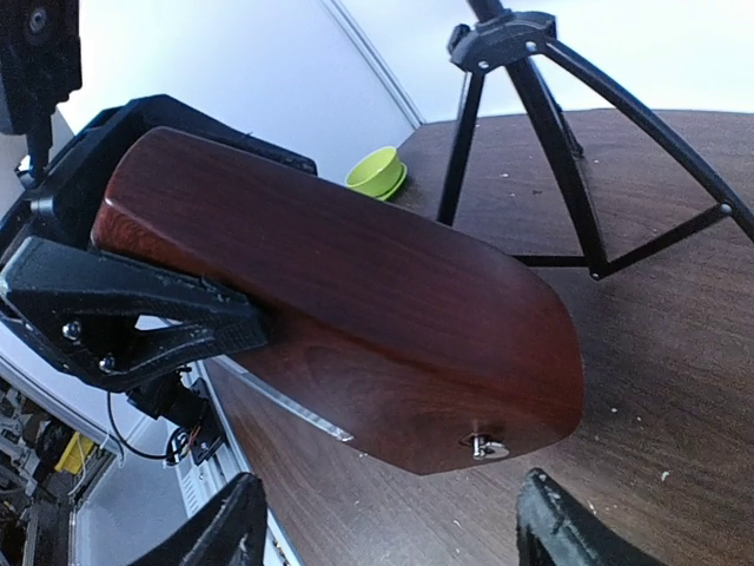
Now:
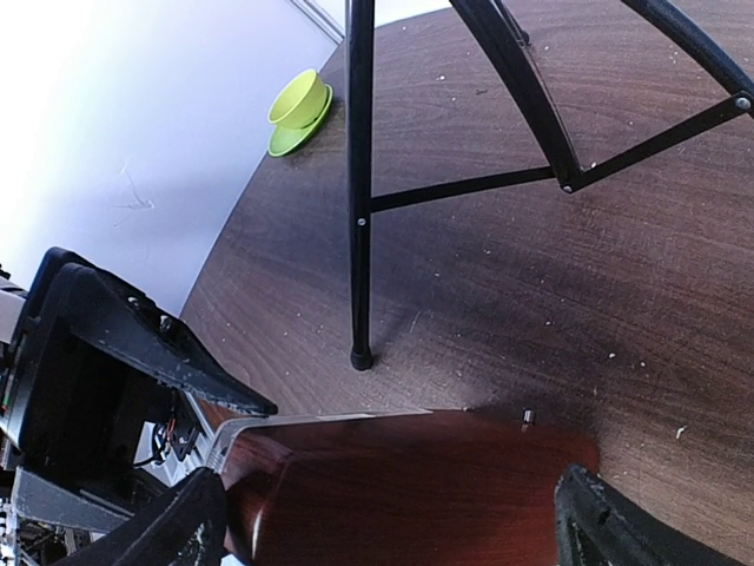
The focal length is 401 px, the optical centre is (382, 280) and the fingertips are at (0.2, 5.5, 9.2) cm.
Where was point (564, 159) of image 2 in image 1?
[596, 251]
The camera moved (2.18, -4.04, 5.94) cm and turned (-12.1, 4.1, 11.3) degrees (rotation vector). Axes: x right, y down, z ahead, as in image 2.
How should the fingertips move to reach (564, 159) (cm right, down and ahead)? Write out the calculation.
Match in image 1: (596, 251)
Lens distortion: too large to triangulate
Depth ≈ 24.2 cm
Right of the camera ≈ 12.3 cm
Down from the camera ≈ -8.1 cm
From the fingertips = (right, down, depth) − fingertips = (12.3, -8.1, 24.2) − (0.2, 5.5, 9.2) = (12.1, -13.6, 15.0) cm
Would closing now pinch that exact spot? no
